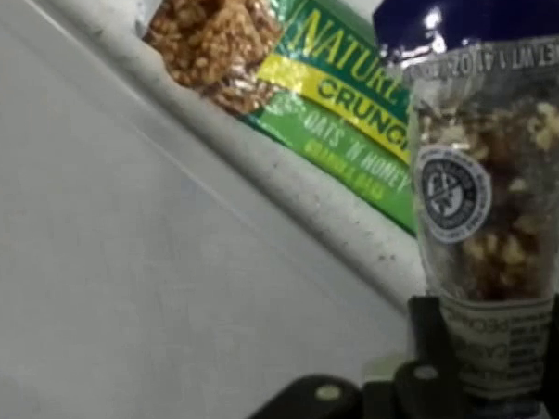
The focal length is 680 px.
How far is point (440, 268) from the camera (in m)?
0.146
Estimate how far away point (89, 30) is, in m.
0.200
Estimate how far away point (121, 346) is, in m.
0.243
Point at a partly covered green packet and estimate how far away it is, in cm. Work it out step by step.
Pixel: (261, 42)
Edges: (267, 134), (348, 8)
Size in pixels = sqrt((348 - 267)^2 + (134 - 8)^2) = 150 px
Physical size ≈ 3.8 cm
Distance = focal length * physical size / size in pixels = 680 * 3.8 / 150 = 17.2 cm
